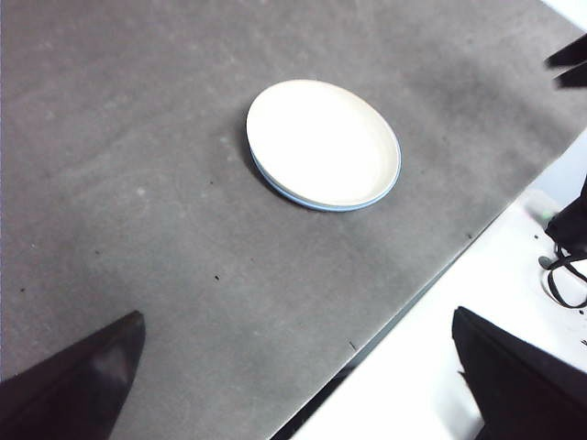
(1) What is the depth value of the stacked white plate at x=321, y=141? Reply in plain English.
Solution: The distance between the lens and the stacked white plate at x=321, y=141 is 555mm.
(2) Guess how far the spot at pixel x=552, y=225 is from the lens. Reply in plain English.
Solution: In camera coordinates, the spot at pixel x=552, y=225 has a depth of 554mm.
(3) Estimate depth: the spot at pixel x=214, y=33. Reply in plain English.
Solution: The spot at pixel x=214, y=33 is at a depth of 635mm.
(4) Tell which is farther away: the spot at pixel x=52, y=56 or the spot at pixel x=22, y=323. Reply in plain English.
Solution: Of the two, the spot at pixel x=52, y=56 and the spot at pixel x=22, y=323, the farther is the spot at pixel x=52, y=56.
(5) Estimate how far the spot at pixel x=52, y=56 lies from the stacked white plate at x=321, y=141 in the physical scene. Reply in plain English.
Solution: The direct distance between the stacked white plate at x=321, y=141 and the spot at pixel x=52, y=56 works out to 373mm.
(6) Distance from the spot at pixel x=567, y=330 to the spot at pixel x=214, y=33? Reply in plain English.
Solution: The spot at pixel x=214, y=33 and the spot at pixel x=567, y=330 are 622mm apart.
